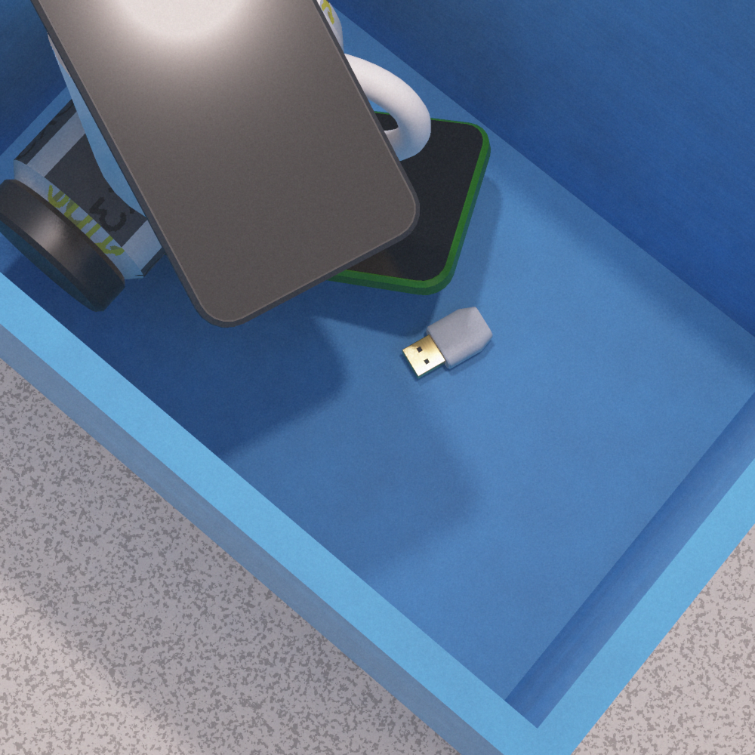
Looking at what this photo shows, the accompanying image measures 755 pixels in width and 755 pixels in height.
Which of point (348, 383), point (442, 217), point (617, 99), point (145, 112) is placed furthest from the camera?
point (348, 383)

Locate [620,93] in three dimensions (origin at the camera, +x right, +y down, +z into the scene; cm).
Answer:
(7.9, -9.2, 51.5)

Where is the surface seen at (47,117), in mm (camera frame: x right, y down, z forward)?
(-129, -102, 625)

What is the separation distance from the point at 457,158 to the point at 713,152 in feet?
0.35

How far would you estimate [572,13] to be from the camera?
0.49m

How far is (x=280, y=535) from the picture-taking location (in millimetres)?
370

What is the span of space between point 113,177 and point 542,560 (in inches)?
8.28

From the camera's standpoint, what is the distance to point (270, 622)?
1.916ft

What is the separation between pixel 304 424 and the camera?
1.960 feet

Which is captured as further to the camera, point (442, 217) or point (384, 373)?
point (384, 373)

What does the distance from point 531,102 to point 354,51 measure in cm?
9.2

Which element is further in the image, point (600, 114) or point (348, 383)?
point (348, 383)

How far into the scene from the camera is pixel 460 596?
583 millimetres

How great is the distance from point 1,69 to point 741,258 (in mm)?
272

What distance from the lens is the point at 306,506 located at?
1.937 ft

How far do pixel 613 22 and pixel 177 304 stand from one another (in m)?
0.21

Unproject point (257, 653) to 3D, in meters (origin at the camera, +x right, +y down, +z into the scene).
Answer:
(-0.044, 0.101, 0.582)

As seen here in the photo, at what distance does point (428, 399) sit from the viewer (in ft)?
1.97

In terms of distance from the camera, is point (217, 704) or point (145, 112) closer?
point (145, 112)

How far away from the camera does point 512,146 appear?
2.041ft

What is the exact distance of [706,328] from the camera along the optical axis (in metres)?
0.61

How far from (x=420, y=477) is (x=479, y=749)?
0.18 metres

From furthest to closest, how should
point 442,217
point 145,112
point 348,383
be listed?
1. point 348,383
2. point 442,217
3. point 145,112
